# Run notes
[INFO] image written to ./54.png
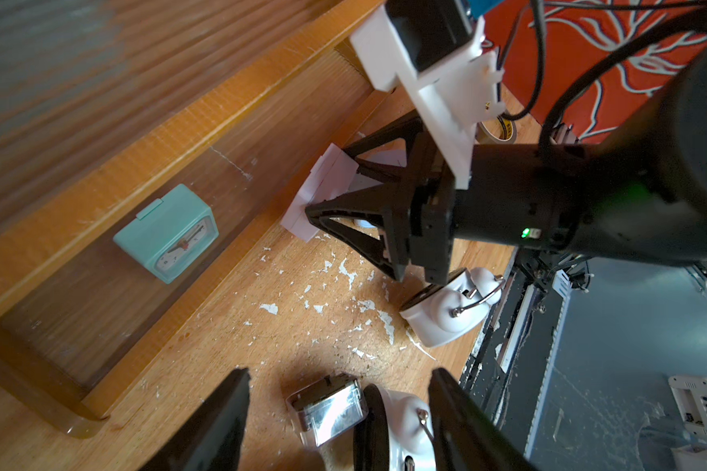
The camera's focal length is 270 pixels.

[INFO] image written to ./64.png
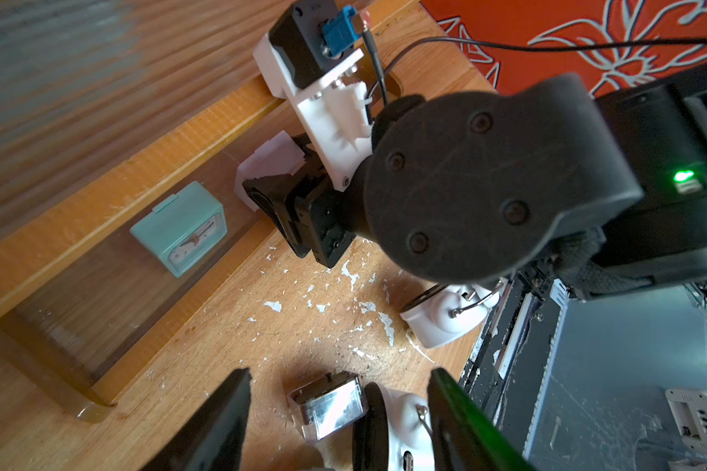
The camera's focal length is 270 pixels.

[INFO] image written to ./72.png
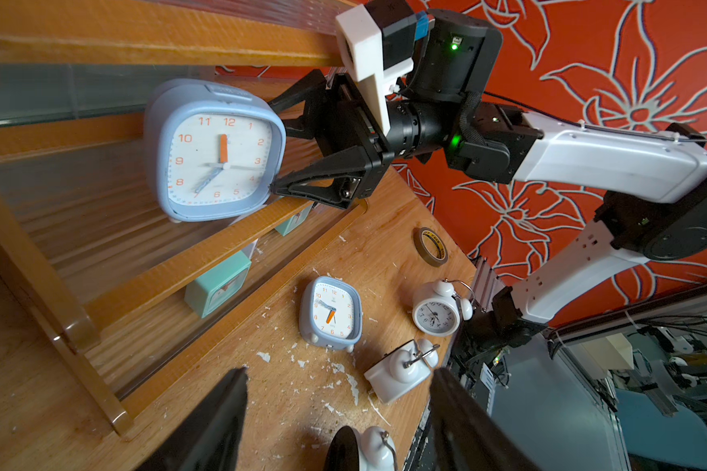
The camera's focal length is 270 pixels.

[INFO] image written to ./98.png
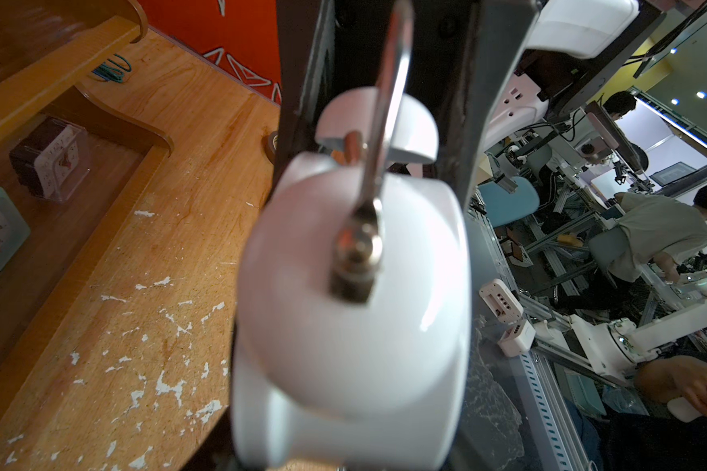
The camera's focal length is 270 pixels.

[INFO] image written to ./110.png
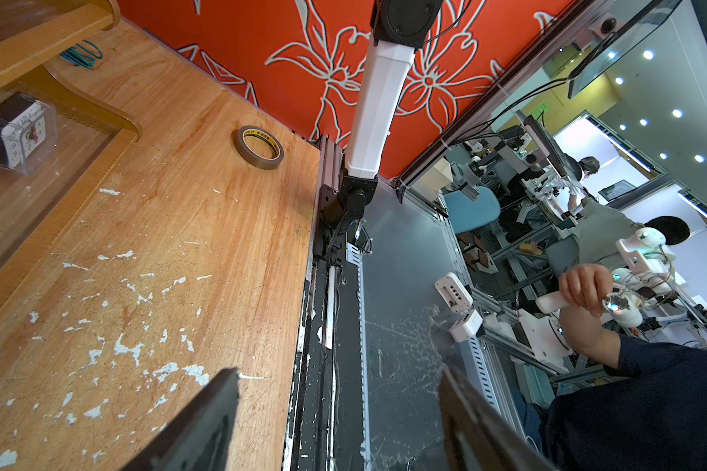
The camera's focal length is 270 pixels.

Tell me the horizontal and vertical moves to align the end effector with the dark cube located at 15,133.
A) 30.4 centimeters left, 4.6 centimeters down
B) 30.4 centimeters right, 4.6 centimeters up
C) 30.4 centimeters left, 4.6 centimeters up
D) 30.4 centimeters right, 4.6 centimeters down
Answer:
C
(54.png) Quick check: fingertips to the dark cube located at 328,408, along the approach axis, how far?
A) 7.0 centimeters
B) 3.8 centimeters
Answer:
A
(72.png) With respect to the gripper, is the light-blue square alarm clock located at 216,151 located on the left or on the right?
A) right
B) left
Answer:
B
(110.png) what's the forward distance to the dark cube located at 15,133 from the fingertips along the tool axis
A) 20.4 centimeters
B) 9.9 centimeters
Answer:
A
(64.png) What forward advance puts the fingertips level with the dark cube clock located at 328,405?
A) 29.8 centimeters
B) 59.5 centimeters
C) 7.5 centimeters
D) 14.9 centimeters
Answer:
C
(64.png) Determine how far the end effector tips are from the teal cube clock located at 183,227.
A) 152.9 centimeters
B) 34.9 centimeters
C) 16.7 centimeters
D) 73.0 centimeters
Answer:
C
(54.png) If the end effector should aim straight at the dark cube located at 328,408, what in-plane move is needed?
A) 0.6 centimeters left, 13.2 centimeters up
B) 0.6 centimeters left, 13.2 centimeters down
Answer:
B
